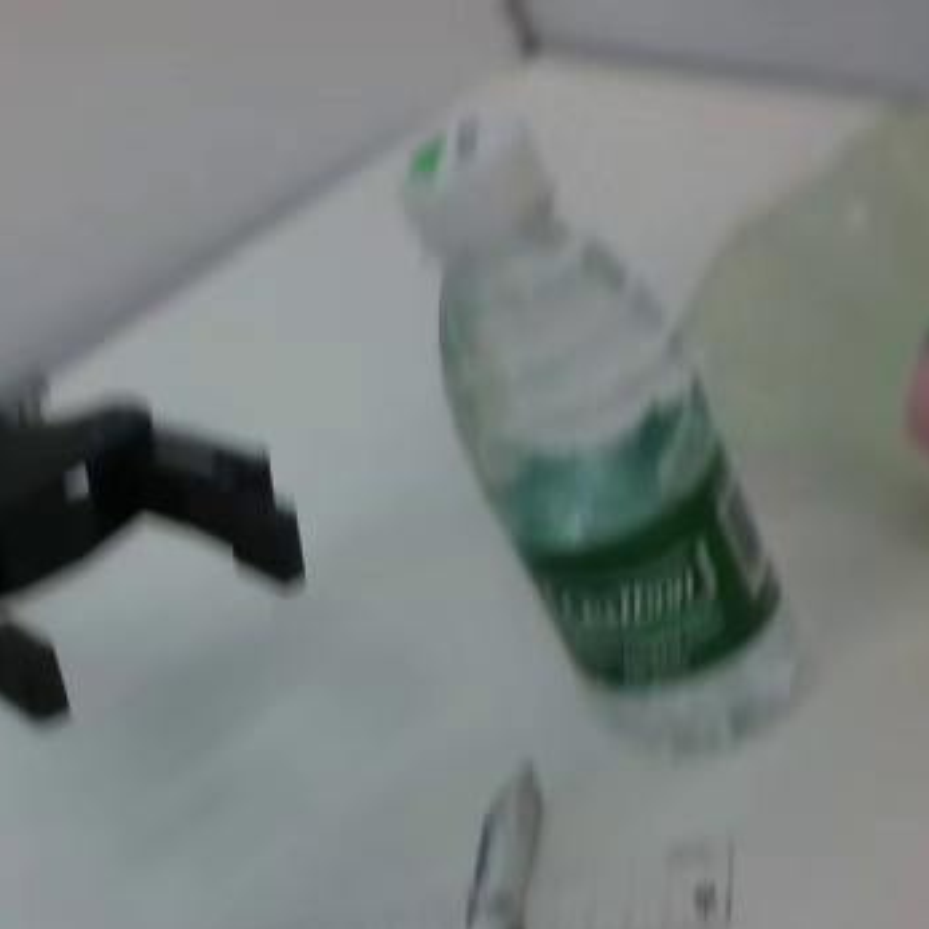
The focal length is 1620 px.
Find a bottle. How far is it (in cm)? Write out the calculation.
Position in the image: (576, 389)
Opposite edges: (483, 489), (701, 380)
Apparent size = sqrt((701 - 483)^2 + (489 - 380)^2) = 244 px
Real size: about 5.8 cm
Depth = focal length * real size / apparent size = 1620 * 5.8 / 244 = 38.5 cm
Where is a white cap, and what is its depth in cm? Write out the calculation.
Position in the image: (475, 186)
Opposite edges: (407, 214), (537, 149)
Apparent size = sqrt((537 - 407)^2 + (214 - 149)^2) = 145 px
Real size: about 3.1 cm
Depth = focal length * real size / apparent size = 1620 * 3.1 / 145 = 34.6 cm
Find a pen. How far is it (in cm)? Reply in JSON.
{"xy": [518, 815], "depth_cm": 44.8}
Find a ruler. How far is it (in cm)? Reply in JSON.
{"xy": [670, 898], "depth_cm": 40.8}
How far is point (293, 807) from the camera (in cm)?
51.0
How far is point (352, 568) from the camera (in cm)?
60.1
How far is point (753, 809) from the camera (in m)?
0.421
